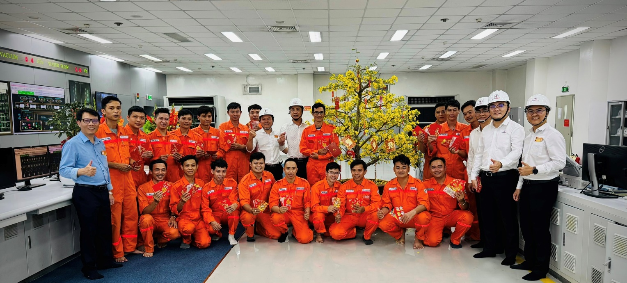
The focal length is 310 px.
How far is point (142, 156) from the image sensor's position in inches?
145

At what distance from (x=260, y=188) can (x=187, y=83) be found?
10352mm

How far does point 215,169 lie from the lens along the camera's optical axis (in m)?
3.76

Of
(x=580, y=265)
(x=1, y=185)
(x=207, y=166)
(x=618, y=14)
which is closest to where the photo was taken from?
(x=580, y=265)

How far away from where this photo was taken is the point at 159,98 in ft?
39.5

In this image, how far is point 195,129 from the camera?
4512 millimetres

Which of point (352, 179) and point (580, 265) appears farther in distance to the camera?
point (352, 179)

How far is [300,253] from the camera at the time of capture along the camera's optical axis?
343 centimetres

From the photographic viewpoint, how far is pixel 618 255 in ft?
7.40

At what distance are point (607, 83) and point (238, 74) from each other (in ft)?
37.6

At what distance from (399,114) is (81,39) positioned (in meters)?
7.33

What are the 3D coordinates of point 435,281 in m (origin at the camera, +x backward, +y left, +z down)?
(-2.79, -1.10, 1.27)

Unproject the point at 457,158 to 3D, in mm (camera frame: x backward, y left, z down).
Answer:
(-3910, -1833, 211)

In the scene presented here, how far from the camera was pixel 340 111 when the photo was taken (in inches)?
177

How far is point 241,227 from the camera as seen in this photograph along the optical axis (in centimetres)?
446

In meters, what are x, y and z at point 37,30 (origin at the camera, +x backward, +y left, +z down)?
(-6.29, 5.63, -2.27)

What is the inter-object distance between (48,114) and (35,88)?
2.02ft

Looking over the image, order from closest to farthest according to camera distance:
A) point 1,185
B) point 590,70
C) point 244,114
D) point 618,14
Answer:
point 1,185 → point 618,14 → point 590,70 → point 244,114

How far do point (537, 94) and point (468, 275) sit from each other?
1.76 meters

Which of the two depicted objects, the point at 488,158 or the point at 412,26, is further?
the point at 412,26

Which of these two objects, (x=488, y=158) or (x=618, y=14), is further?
(x=618, y=14)

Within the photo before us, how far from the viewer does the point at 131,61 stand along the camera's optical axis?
31.2 feet

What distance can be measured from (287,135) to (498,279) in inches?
119
